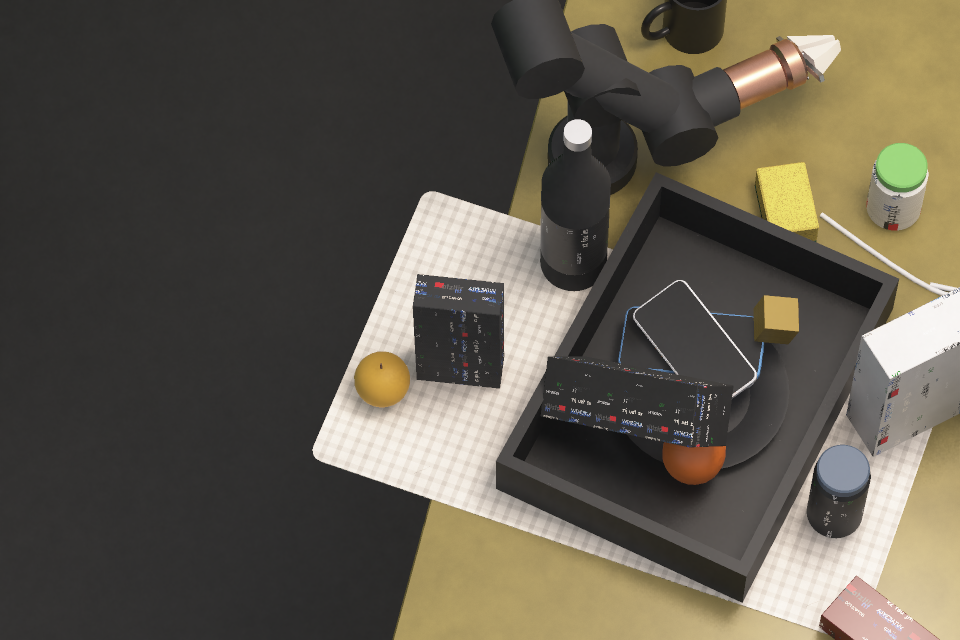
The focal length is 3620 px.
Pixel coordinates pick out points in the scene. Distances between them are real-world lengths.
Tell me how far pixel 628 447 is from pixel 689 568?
16.9cm

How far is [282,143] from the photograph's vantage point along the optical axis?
16.715 feet

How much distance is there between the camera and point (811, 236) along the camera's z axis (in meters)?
4.109

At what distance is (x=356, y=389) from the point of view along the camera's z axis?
401.5 centimetres

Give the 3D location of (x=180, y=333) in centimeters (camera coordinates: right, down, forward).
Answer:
(-41.1, 1.9, 496.3)

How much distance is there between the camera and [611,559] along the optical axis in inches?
155.69

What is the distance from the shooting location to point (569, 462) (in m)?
4.003

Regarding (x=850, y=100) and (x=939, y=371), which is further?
(x=850, y=100)

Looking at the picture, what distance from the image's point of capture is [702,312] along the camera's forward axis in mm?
4010

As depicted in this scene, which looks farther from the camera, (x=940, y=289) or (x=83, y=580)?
(x=83, y=580)

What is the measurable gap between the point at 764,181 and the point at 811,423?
32.5 cm

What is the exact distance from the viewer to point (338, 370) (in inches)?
194.35

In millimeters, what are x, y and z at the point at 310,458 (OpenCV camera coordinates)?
(-229, 187, 4878)

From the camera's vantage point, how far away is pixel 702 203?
4.065 meters

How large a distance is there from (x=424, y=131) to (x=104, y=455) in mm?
658

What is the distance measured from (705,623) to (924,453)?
1.048 ft

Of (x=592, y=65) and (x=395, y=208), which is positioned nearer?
(x=592, y=65)
